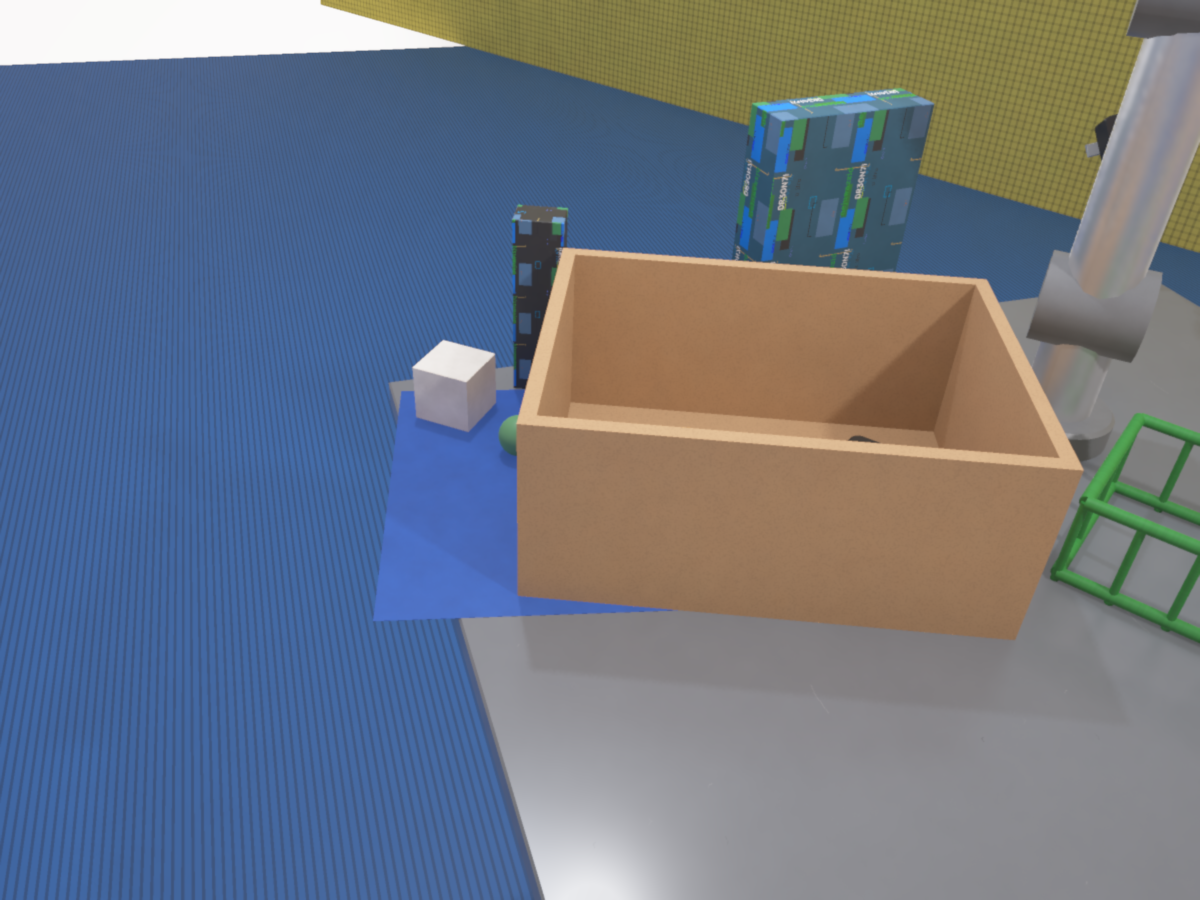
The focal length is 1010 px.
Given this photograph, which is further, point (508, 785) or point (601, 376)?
point (601, 376)

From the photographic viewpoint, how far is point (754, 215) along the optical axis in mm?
1013

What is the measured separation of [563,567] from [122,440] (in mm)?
1828

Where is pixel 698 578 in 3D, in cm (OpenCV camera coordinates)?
(7.8, 10.1, 79.8)

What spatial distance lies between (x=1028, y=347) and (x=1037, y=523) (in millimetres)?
527

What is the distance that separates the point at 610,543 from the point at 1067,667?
0.37 m

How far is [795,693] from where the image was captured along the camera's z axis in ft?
2.48

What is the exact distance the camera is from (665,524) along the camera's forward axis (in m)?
0.77

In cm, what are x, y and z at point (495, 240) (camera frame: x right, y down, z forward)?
(-33.5, -67.1, 324.4)

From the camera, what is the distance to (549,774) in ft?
2.26

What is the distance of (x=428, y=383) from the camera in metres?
0.99

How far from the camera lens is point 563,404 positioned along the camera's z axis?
3.171 ft

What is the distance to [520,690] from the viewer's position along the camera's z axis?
74.6cm

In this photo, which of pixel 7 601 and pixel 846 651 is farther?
pixel 7 601

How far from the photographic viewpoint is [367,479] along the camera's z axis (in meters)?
2.22

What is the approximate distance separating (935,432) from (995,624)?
0.922 feet

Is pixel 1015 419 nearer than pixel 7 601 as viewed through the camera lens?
Yes
